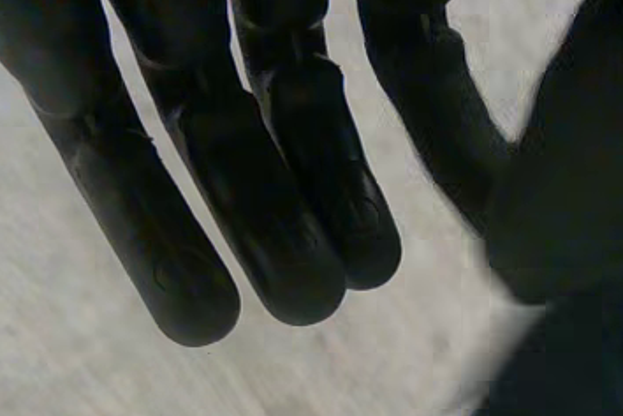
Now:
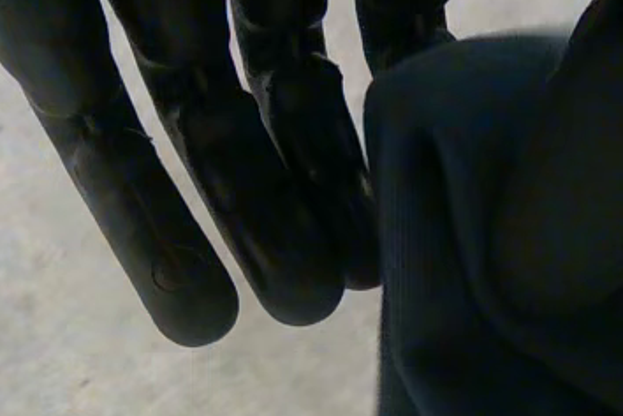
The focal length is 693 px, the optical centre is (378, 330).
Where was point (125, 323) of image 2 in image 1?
[53, 271]
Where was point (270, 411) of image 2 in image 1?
[198, 366]
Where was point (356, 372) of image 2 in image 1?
[286, 332]
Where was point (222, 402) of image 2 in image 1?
[150, 355]
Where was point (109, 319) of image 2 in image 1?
[36, 267]
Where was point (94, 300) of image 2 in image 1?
[20, 246]
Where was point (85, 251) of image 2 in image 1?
[12, 195]
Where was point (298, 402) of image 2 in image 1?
[226, 359]
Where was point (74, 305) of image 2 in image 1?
[0, 250]
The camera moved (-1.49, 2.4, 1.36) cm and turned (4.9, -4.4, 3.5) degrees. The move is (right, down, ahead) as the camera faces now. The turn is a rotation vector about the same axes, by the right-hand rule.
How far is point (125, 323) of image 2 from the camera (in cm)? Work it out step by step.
Match in image 1: (53, 271)
Lens distortion: small
Corrected for the turn = (53, 271) rotated by (-4.9, 4.4, -3.5) degrees = (115, 349)
Parallax in y = 349 - 323 = 26 px
Pixels from centre = 349 - 330 = 19 px
Depth = (focal length * move down - pixels from centre * move ahead) / parallax = (693 * 2.4 - 19 * 1.36) / 26 = (1663.2 - 25.84) / 26 = 1637.36 / 26 = 63.0 cm
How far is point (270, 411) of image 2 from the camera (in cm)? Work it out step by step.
Match in image 1: (198, 366)
Lens distortion: small
Corrected for the turn = (198, 366) rotated by (-4.9, 4.4, -3.5) degrees = (257, 434)
Parallax in y = 434 - 411 = 23 px
Pixels from centre = 434 - 330 = 104 px
Depth = (focal length * move down - pixels from centre * move ahead) / parallax = (693 * 2.4 - 104 * 1.36) / 23 = (1663.2 - 141.44) / 23 = 1521.76 / 23 = 66.2 cm
